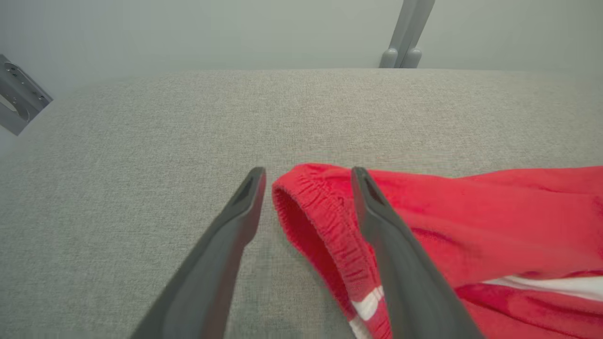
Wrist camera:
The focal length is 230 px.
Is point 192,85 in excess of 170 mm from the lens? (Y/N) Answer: Y
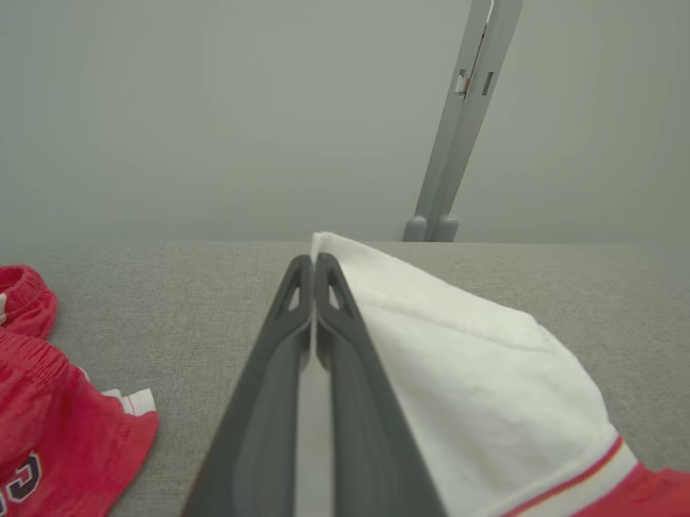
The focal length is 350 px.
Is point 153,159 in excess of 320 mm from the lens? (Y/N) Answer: Y
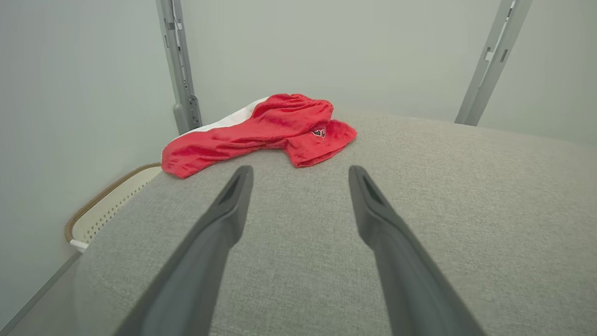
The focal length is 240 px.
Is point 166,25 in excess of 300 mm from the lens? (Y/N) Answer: Y
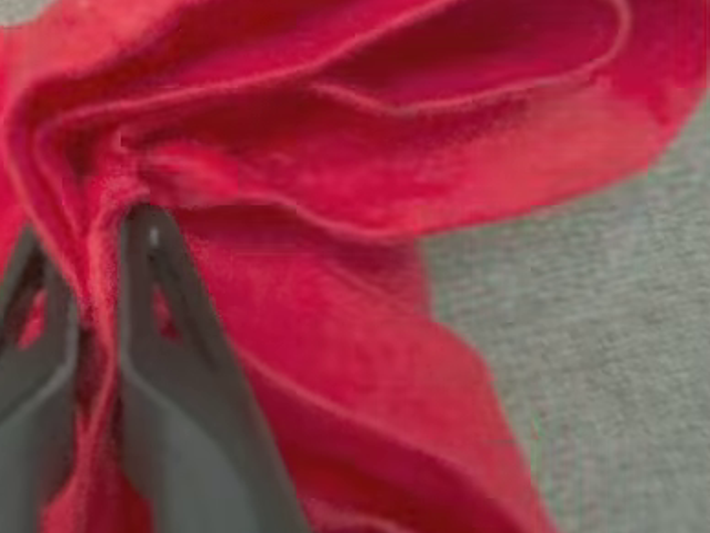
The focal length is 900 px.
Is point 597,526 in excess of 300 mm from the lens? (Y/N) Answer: N
